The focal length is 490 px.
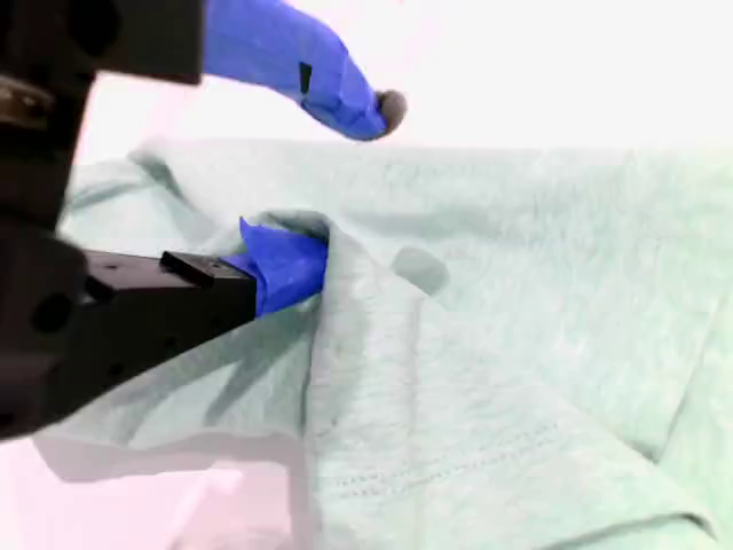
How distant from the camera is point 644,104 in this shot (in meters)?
0.181

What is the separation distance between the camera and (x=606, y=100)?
0.189 m

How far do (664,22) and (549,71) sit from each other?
1.76 inches

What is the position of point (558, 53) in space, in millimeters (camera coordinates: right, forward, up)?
(70, 212, 98)

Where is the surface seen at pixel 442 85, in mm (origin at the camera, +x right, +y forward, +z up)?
(23, 231, 92)

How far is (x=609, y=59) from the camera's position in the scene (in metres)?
0.199

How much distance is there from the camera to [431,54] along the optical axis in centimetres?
24.6

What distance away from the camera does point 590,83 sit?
7.73 inches

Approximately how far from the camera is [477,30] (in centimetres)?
24.2

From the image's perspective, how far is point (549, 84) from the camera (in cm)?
20.5

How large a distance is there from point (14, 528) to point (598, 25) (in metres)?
0.325

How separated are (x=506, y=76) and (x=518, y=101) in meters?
0.019

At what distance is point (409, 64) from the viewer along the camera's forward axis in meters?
0.249

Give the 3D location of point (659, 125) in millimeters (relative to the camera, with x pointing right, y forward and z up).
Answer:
(92, 174, 53)

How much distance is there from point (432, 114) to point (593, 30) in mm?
74

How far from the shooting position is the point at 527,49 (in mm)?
221
